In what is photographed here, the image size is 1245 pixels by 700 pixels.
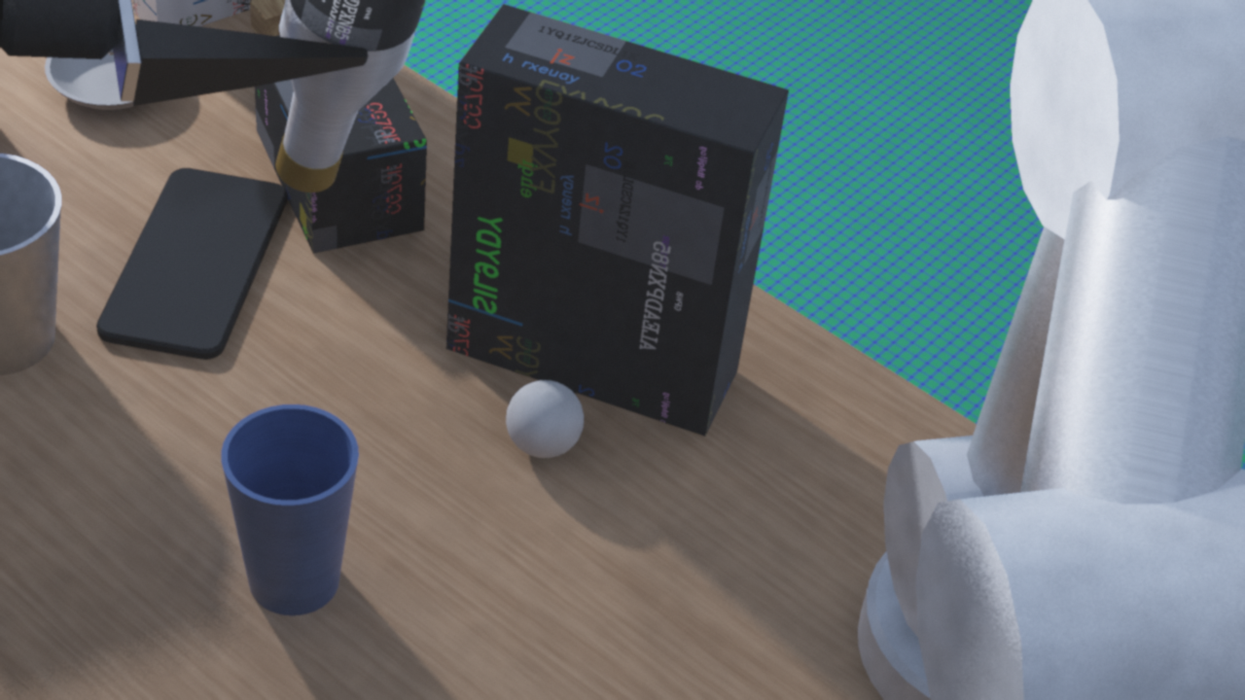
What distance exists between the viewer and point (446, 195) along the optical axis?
131.2 cm

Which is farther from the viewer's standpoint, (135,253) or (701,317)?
(135,253)

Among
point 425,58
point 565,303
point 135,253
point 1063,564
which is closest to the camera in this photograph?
point 1063,564

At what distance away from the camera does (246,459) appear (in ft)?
3.420

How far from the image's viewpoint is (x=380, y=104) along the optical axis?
125.5 centimetres

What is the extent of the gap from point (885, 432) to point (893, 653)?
0.188 metres

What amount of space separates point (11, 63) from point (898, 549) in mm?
689

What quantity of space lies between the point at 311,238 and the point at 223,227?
0.180 feet

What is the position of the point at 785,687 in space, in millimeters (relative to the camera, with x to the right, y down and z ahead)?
(83, 172, 1066)

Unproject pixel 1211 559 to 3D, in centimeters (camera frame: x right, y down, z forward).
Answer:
(19.9, 7.1, 70.6)

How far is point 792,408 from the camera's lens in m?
1.207

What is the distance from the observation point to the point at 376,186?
1245mm

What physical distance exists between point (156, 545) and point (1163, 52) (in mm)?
588

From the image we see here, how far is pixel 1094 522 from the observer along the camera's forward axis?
0.712 meters

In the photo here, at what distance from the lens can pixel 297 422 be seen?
1.045 metres

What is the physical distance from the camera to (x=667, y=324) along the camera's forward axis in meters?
1.138

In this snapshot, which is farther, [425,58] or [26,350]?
[425,58]
